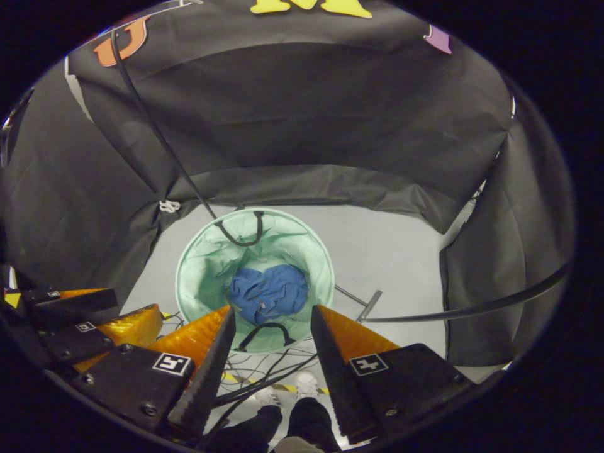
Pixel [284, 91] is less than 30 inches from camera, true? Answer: yep
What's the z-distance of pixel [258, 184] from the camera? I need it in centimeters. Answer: 90 centimeters
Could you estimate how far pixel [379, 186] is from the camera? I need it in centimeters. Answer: 93 centimeters
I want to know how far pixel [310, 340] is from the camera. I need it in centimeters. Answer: 56 centimeters
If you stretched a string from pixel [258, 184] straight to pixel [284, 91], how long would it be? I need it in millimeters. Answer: 515 millimeters
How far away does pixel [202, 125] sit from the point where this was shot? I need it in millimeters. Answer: 555 millimeters
